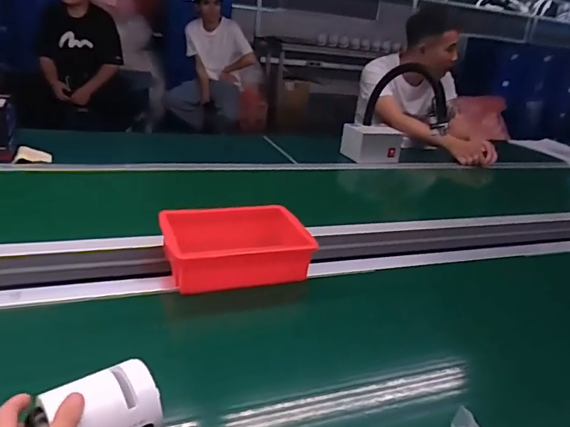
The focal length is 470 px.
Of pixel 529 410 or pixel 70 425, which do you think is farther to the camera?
pixel 529 410

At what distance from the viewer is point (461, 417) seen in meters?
0.350

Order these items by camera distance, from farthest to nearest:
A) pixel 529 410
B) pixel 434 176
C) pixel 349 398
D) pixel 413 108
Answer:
pixel 413 108 → pixel 434 176 → pixel 529 410 → pixel 349 398

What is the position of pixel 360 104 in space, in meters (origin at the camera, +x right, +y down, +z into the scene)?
(0.317, -0.459, 1.992)

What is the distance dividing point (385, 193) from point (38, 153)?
1301 millimetres

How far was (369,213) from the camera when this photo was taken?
6.800ft

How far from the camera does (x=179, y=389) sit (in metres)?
1.051

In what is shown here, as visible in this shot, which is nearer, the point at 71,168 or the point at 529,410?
the point at 71,168

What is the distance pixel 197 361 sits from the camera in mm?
1041

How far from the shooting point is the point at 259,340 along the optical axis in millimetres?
1058

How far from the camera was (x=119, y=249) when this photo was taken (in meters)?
0.857

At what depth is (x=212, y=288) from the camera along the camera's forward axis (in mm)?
746

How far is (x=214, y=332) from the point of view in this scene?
1019 mm

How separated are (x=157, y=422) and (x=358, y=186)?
65.13 inches

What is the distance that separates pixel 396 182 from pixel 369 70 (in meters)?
0.463

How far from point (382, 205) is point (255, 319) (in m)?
1.125

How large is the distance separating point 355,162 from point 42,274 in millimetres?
995

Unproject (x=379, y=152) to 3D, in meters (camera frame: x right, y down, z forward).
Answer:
(0.303, -0.197, 1.521)

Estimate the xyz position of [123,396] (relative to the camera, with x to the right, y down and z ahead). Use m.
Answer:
(-0.152, 0.172, 0.444)

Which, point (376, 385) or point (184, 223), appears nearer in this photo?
point (376, 385)

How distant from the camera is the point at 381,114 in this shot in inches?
70.54

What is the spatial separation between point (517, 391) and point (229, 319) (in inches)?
37.15

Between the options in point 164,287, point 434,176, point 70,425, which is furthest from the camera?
point 434,176
